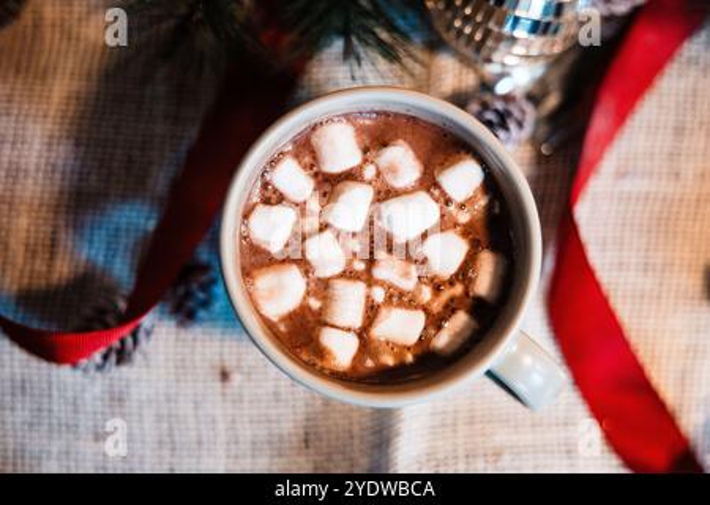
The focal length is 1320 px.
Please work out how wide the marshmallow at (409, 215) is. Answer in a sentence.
Side to side, the width of the marshmallow at (409, 215) is about 1.3 cm.
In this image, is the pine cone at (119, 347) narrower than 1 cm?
No.
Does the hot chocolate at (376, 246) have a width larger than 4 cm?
Yes.
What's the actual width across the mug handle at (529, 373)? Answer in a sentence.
A grasp on the mug handle at (529, 373) requires a jaw opening of about 2.0 cm.
